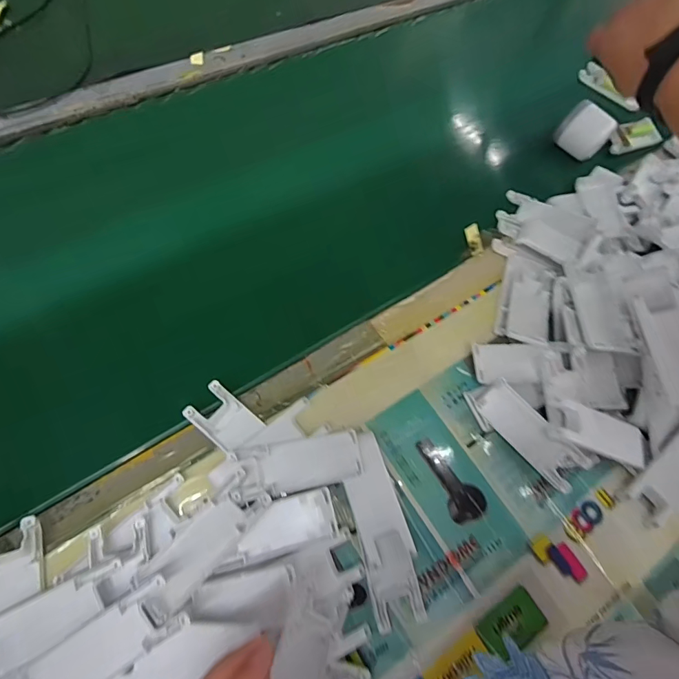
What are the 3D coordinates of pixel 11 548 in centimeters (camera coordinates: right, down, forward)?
(-25.1, 16.0, 32.2)

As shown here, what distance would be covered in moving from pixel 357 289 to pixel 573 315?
11.36 inches

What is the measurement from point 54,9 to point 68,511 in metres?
0.654

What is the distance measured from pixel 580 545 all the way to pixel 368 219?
0.456 metres

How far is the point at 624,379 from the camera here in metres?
0.418

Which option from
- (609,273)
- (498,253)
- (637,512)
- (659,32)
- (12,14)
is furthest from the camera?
(12,14)

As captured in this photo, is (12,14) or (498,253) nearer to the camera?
(498,253)

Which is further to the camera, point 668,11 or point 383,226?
point 383,226

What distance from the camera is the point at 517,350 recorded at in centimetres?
40.6

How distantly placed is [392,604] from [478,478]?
12.6 cm

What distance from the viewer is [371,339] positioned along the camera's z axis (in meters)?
0.421

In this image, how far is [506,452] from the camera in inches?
15.25

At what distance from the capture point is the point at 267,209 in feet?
1.899

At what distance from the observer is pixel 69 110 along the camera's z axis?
19.88 inches

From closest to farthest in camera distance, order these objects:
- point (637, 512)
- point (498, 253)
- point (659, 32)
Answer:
1. point (659, 32)
2. point (637, 512)
3. point (498, 253)

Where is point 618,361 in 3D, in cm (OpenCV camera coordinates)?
(27.7, 2.2, 41.9)

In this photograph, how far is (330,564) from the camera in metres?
0.333

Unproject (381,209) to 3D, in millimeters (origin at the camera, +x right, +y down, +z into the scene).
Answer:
(59, -185, 602)

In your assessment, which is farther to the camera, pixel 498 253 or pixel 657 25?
pixel 498 253

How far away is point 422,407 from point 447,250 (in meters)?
0.284

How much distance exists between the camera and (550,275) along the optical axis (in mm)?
461

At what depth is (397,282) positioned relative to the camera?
2.010 ft

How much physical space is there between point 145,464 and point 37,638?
5.08 inches
